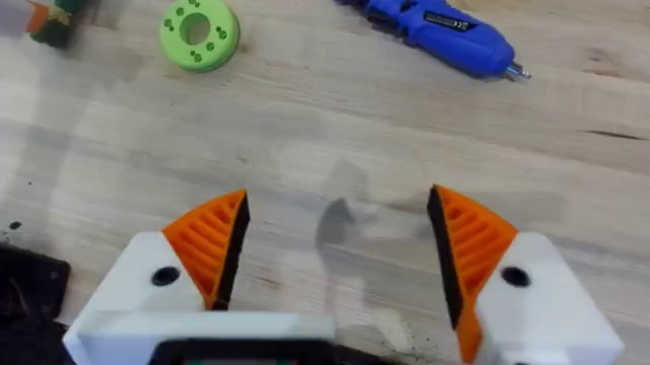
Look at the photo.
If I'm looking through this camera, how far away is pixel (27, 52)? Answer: approx. 47.4 cm
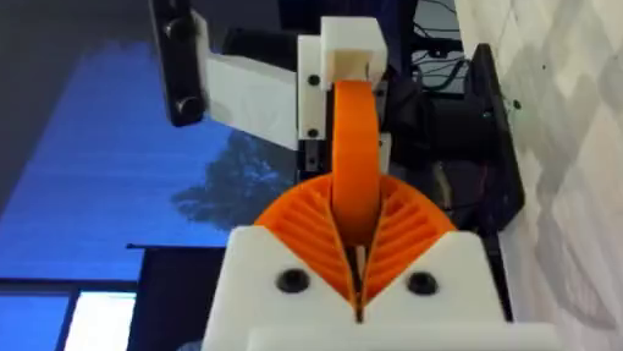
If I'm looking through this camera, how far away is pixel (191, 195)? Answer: approx. 282.3 cm
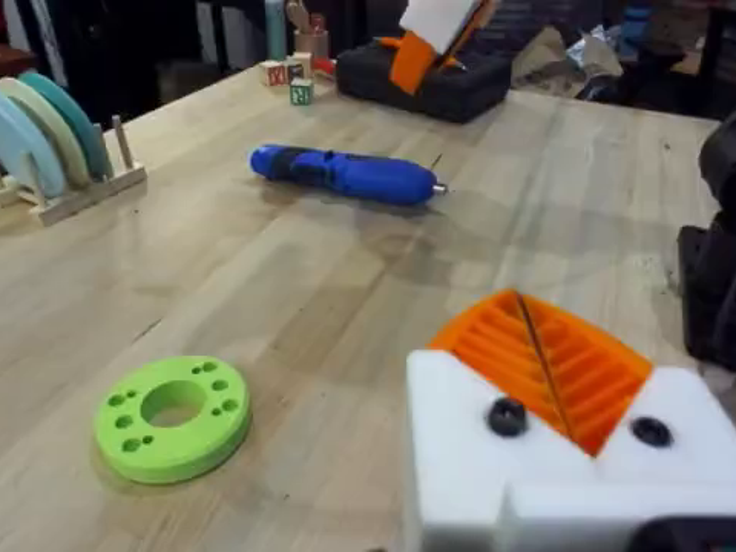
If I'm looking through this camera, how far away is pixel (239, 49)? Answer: approx. 260.4 cm
